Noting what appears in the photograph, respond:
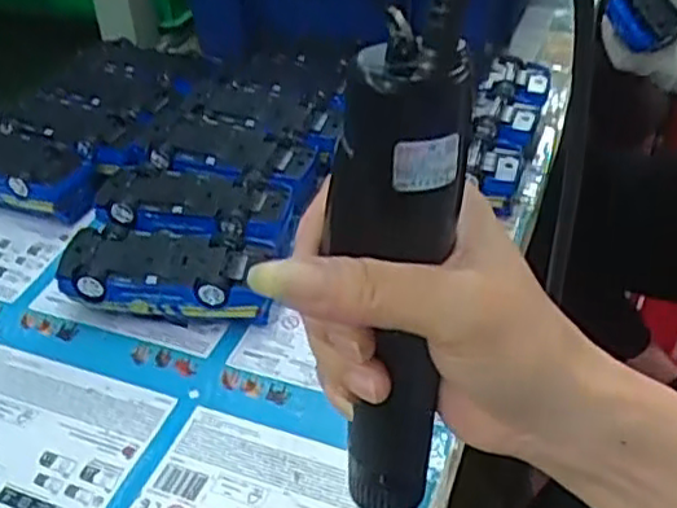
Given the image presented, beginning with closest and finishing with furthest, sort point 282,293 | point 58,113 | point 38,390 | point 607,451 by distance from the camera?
point 282,293
point 607,451
point 38,390
point 58,113

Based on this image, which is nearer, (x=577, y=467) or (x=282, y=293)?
(x=282, y=293)

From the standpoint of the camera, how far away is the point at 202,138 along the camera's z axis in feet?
1.926

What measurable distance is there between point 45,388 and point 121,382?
4.4cm

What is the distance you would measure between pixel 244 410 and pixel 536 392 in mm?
217

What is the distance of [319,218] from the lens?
0.275 meters

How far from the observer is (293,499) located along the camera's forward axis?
40.1cm

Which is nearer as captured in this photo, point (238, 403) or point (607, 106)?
point (238, 403)

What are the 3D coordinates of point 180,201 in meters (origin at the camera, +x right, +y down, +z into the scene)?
(-0.104, -0.035, 0.530)

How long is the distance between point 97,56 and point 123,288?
1.024 feet

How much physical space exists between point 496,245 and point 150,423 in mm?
244

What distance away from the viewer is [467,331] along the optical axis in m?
0.248

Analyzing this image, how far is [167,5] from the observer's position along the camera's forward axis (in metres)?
0.817

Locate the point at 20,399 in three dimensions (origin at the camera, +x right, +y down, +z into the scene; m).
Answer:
(-0.183, 0.084, 0.458)

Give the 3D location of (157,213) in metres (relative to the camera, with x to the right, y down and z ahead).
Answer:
(-0.119, -0.027, 0.527)

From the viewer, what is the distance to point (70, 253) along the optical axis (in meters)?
0.489

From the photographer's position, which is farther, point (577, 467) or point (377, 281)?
point (577, 467)

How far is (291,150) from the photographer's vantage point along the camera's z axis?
1.898 ft

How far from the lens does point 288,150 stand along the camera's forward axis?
581 mm

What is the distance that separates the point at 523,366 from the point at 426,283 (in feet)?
0.144

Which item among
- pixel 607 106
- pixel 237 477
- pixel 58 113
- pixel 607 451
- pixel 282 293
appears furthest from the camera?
pixel 607 106

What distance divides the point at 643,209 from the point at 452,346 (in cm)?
65.5

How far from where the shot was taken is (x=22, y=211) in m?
0.588
